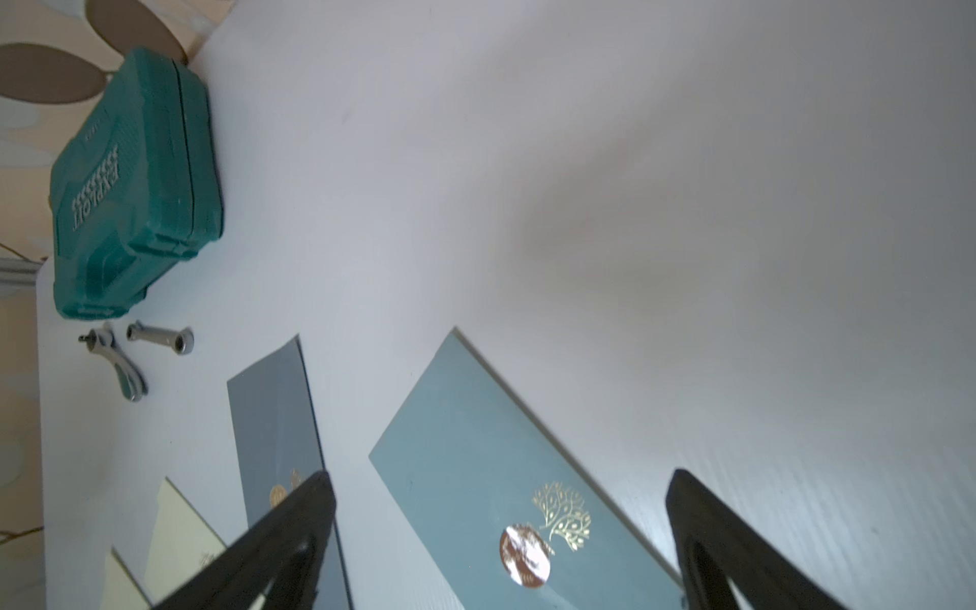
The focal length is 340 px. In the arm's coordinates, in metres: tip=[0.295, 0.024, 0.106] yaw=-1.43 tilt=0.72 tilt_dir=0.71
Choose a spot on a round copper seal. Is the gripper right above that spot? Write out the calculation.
Round copper seal: at (523, 549)
Spot straight below the gripper: (575, 423)
Offset right in the picture ≈ -0.031 m
Offset up in the picture ≈ -0.066 m
Picture right, in the arm's axes = (cos(yaw), sin(yaw)) = (cos(-1.43), sin(-1.43)) = (0.140, -0.990)
Picture up, in the arm's axes = (-sin(yaw), cos(yaw)) = (0.990, 0.140)
Move = offset right × picture right + offset up × picture up = -0.031 × (0.140, -0.990) + (-0.066) × (0.990, 0.140) = (-0.070, 0.021) m
Goal = tip + move = (0.295, 0.024) + (-0.070, 0.021) = (0.225, 0.045) m
Length of the move = √((-0.070)² + 0.021²) = 0.073 m
Lined up (within 0.02 m)? 0.073 ≥ 0.02, so no
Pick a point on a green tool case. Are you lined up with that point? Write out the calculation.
Green tool case: at (137, 208)
Spot straight below the gripper: (575, 423)
Offset right in the picture ≈ -0.382 m
Offset up in the picture ≈ 0.150 m
Picture right, in the arm's axes = (cos(yaw), sin(yaw)) = (cos(-1.43), sin(-1.43)) = (0.140, -0.990)
Picture up, in the arm's axes = (-sin(yaw), cos(yaw)) = (0.990, 0.140)
Move = offset right × picture right + offset up × picture up = -0.382 × (0.140, -0.990) + 0.150 × (0.990, 0.140) = (0.095, 0.399) m
Goal = tip + move = (0.295, 0.024) + (0.095, 0.399) = (0.390, 0.423) m
Length of the move = √(0.095² + 0.399²) = 0.410 m
Lined up (within 0.02 m)? 0.410 ≥ 0.02, so no
